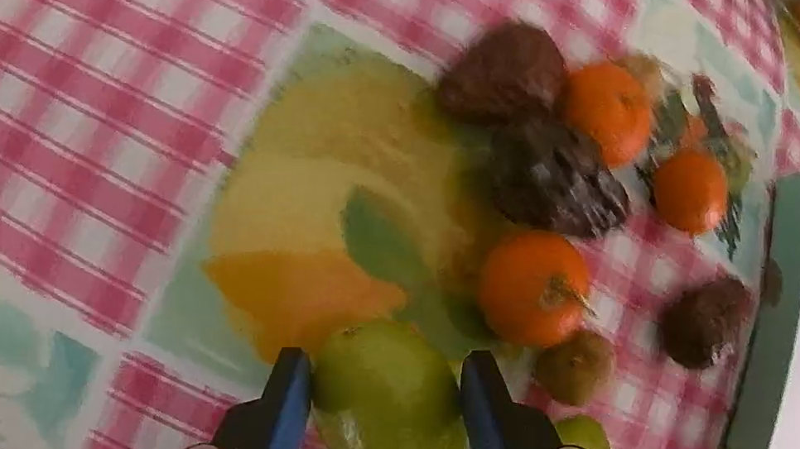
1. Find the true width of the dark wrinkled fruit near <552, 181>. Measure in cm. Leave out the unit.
3.2
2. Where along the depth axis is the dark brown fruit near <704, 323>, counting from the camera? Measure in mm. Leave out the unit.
162
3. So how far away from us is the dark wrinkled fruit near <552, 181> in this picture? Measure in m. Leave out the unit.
0.142
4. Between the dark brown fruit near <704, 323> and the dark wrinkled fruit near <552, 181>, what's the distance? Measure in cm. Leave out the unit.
9.0
